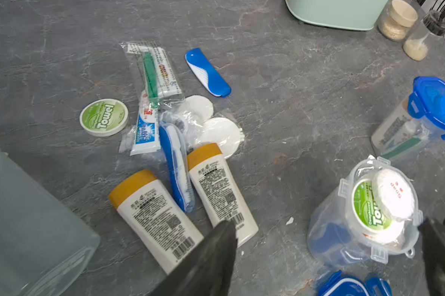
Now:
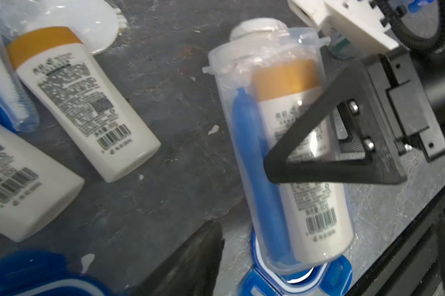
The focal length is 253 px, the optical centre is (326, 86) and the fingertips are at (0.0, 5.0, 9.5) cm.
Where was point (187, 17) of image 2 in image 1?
[278, 132]
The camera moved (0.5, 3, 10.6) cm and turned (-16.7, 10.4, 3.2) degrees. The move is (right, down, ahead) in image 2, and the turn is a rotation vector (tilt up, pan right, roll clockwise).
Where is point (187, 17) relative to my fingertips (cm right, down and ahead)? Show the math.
Match in image 1: (278, 132)
Lens distortion: small, but non-square pixels can throw off triangulation
Estimated depth ≈ 27.2 cm
Right of the camera ≈ -15.0 cm
Down from the camera ≈ -7.0 cm
From the fingertips = (right, down, depth) - fingertips = (-15.0, -7.0, 27.2) - (0.0, 5.0, 9.5) = (-15.0, -12.0, 17.7) cm
Between the fingers? no
